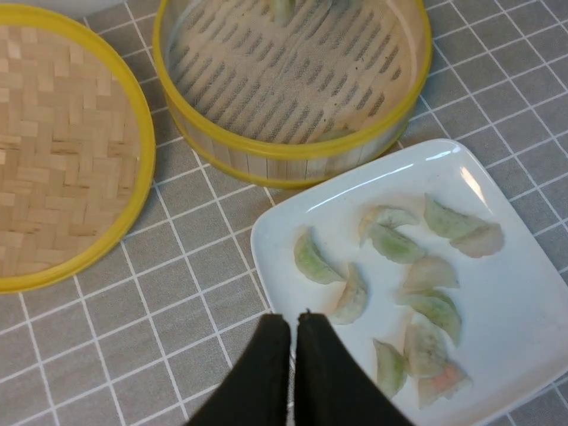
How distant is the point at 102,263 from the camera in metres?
0.478

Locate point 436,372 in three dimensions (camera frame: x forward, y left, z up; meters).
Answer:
(0.415, -0.119, -0.124)

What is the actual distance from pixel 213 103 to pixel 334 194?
0.146 meters

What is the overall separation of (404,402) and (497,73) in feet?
1.164

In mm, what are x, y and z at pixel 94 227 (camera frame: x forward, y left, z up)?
(482, 170, -13)

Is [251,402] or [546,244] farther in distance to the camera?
[546,244]

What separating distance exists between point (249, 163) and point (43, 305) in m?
0.217

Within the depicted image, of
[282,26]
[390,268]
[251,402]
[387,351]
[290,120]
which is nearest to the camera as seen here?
[251,402]

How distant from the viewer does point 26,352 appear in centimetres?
44.7

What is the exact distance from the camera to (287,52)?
0.540 m

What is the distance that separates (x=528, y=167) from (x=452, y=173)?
8.1 cm

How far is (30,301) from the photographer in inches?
18.28

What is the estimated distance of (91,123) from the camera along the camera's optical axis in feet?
1.643

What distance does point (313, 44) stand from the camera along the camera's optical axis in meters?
0.544

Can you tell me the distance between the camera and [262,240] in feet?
1.534

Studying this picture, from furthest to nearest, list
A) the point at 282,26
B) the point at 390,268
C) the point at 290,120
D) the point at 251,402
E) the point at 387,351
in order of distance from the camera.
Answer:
1. the point at 282,26
2. the point at 290,120
3. the point at 390,268
4. the point at 387,351
5. the point at 251,402

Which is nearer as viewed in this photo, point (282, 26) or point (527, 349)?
point (527, 349)

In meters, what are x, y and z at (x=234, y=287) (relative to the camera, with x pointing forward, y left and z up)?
(0.471, 0.044, -0.066)

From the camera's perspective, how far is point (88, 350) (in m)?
0.448

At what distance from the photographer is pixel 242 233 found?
49.2 cm

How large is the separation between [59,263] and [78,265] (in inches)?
0.69

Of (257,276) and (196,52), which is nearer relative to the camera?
(257,276)

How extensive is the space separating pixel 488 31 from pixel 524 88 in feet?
0.261
